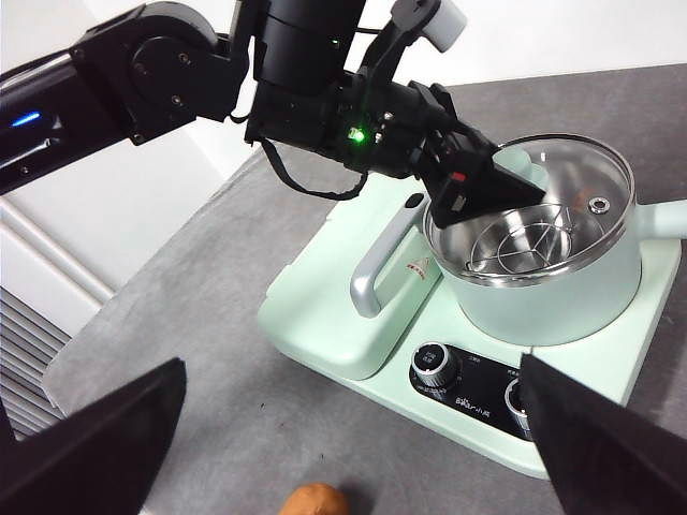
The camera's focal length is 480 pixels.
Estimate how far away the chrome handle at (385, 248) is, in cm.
47.2
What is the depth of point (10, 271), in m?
1.291
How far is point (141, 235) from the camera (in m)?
1.516
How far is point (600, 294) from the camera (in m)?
0.349
